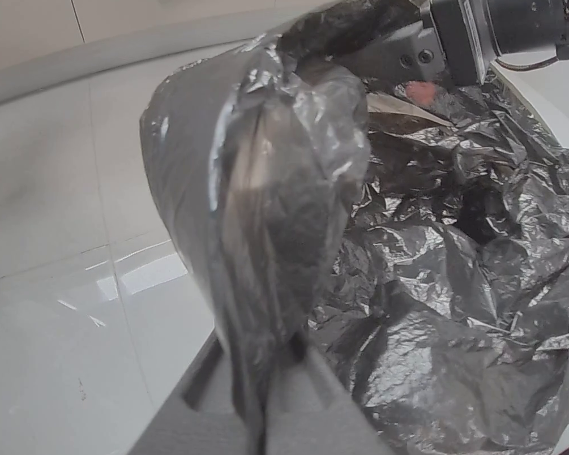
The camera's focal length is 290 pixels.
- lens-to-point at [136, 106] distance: 51.9 centimetres
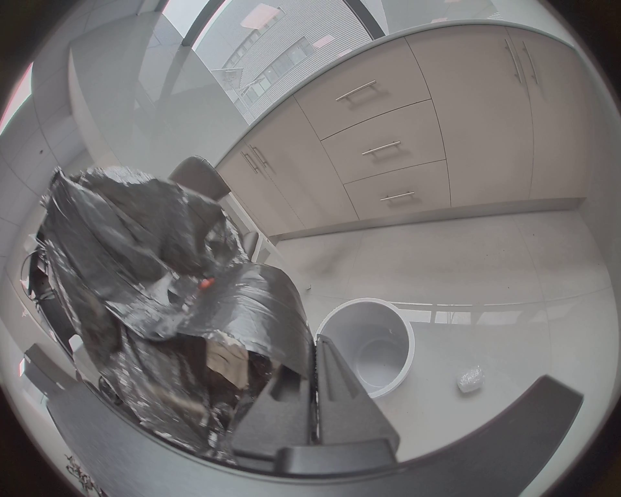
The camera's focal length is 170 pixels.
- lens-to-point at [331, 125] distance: 55.6 centimetres
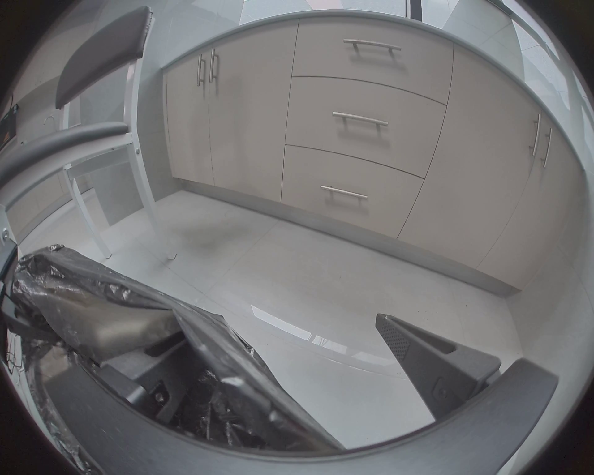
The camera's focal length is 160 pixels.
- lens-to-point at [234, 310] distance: 37.2 centimetres
